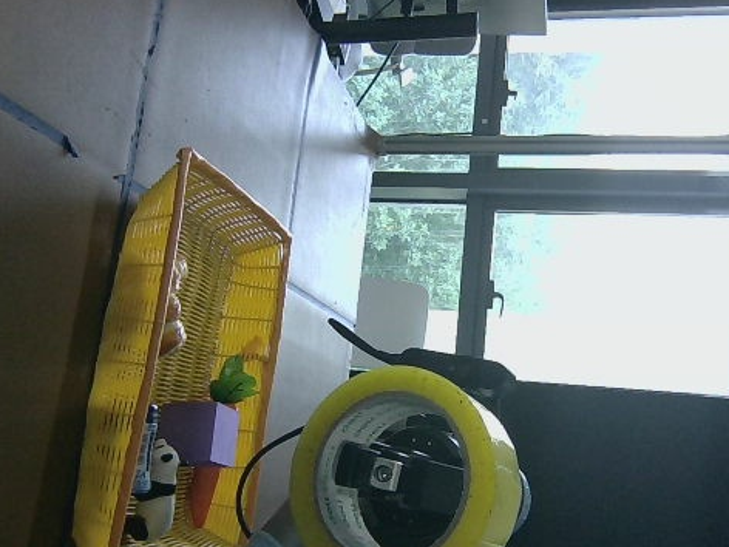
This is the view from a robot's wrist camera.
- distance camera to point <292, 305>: 111.6 centimetres
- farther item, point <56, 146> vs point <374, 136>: point <374, 136>
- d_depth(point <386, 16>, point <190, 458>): 67.7 centimetres
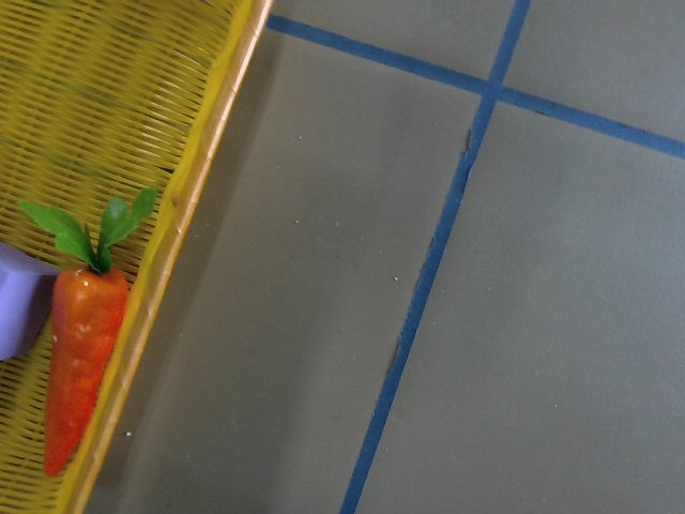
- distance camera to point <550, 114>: 32.7 centimetres
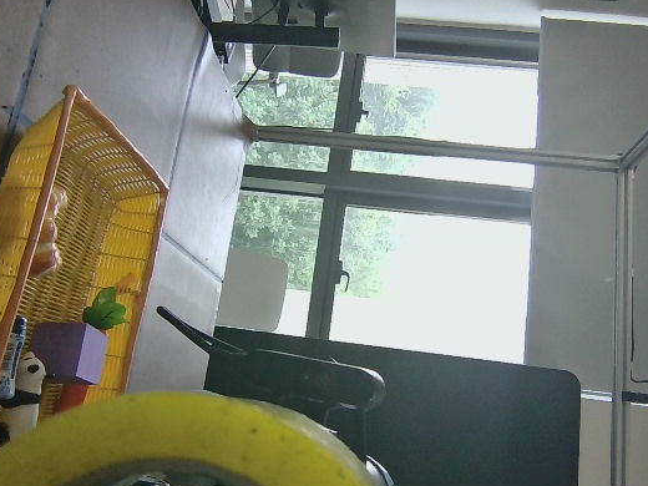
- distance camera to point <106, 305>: 74.2 centimetres
